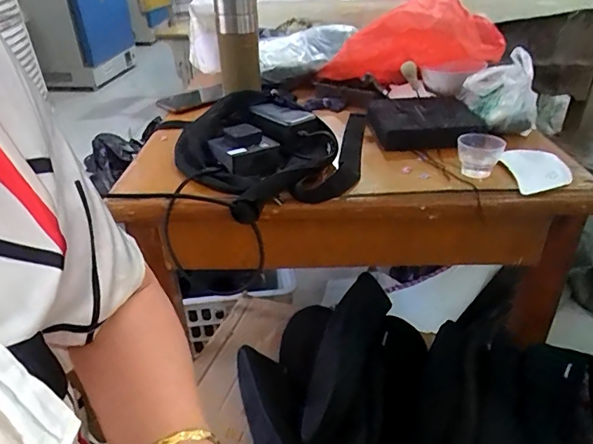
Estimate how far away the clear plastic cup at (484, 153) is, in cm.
59.5
